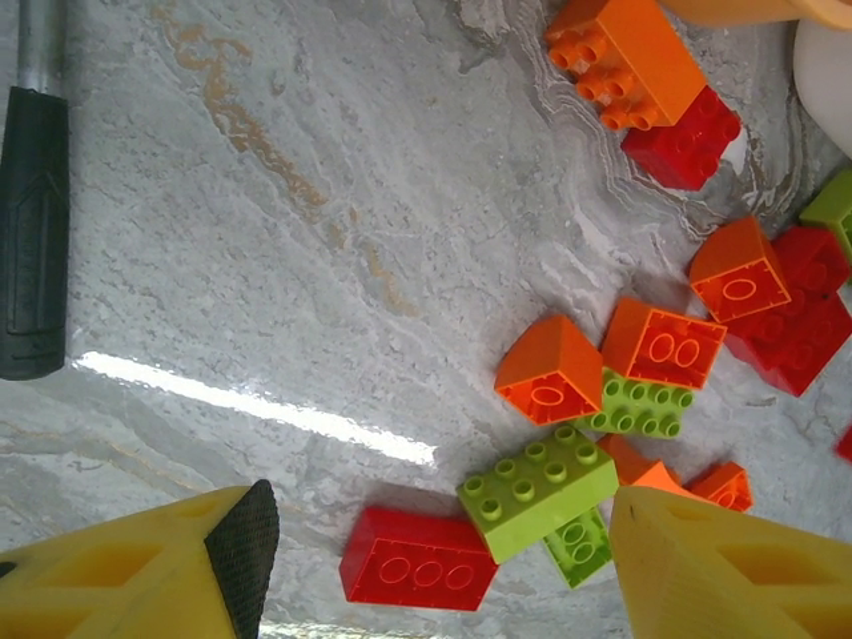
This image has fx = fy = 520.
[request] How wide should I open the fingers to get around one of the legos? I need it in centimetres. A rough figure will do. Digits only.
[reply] 4
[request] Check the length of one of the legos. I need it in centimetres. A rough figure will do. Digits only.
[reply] 6
